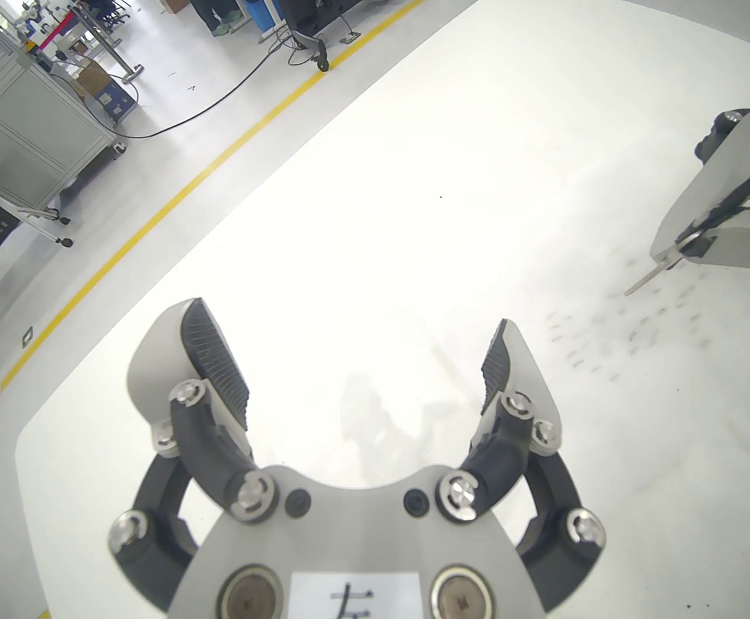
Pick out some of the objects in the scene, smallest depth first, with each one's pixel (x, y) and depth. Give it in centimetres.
1. blue bin: [260, 14]; 213.7 cm
2. cardboard box: [93, 78]; 230.6 cm

